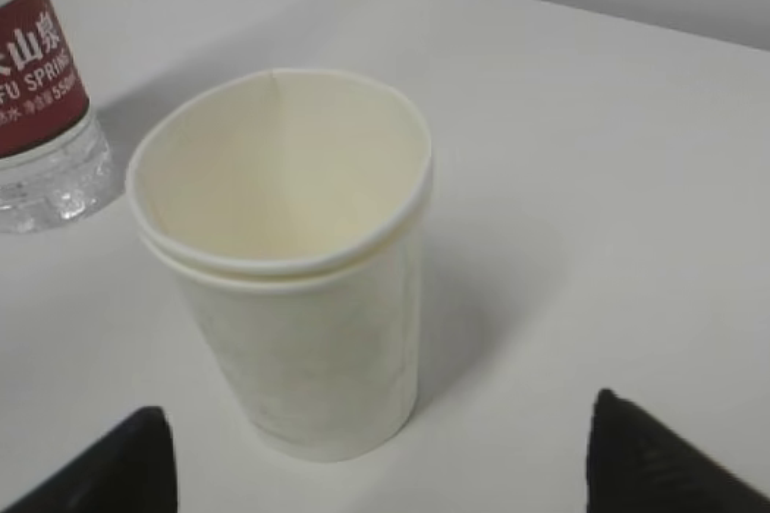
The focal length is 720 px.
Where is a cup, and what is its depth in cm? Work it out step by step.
Pixel: (282, 189)
Endpoints: (261, 435), (287, 69)
Apparent size = √((287 - 261)² + (435 - 69)²) = 367 px
Physical size ≈ 9.7 cm
Depth = focal length × physical size / apparent size = 720 × 9.7 / 367 = 19.0 cm
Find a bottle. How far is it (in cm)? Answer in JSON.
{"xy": [8, 129], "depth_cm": 25.3}
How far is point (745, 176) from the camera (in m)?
0.282
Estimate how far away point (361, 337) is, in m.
0.158
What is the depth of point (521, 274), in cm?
25.0
